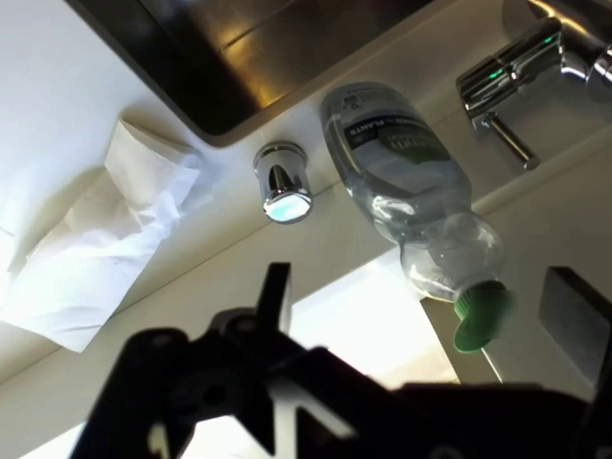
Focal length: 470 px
* **shallower of the point at x=522, y=122 and the point at x=551, y=296:** the point at x=551, y=296
* **camera-to-point at x=366, y=74 distance:** 379 millimeters
* **nearer the camera, the point at x=444, y=289 or the point at x=66, y=393:** the point at x=444, y=289
* **the point at x=534, y=182 distance from lens:** 372 millimeters
* **the point at x=282, y=83 observed depth:** 470 millimeters
* **line length the point at x=282, y=83 to the point at x=66, y=393:** 377 millimeters
